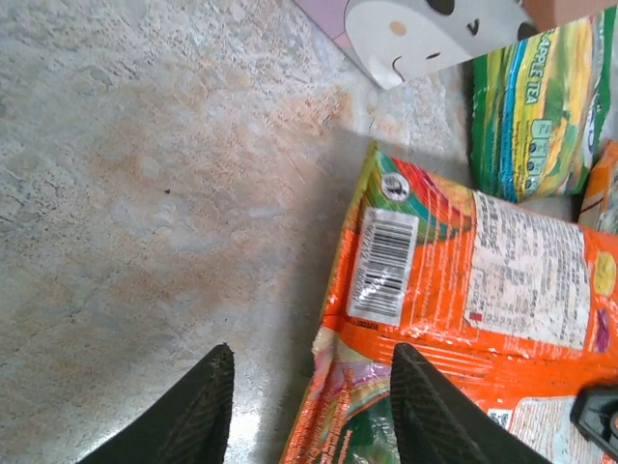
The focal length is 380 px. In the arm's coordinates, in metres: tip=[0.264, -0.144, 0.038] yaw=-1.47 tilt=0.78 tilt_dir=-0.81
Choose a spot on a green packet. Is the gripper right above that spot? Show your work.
Green packet: pixel (541, 107)
Going straight down, the gripper lands at: (251, 335)
Gap right in the image ≈ 0.132 m
Gap up in the image ≈ 0.087 m
Image right, in the arm's axes = (cos(yaw), sin(yaw)) = (cos(-1.47), sin(-1.47)) = (0.101, -0.995)
Image up, in the arm's axes = (-sin(yaw), cos(yaw)) = (0.995, 0.101)
Move = gap right * image right + gap up * image up = 0.132 * (0.101, -0.995) + 0.087 * (0.995, 0.101) = (0.100, -0.123) m
Goal = tip + move = (0.264, -0.144) + (0.100, -0.123) = (0.364, -0.267) m
Length of the move = sqrt(0.100^2 + (-0.123)^2) = 0.159 m
Lined up (within 0.02 m)? 0.159 >= 0.02, so no
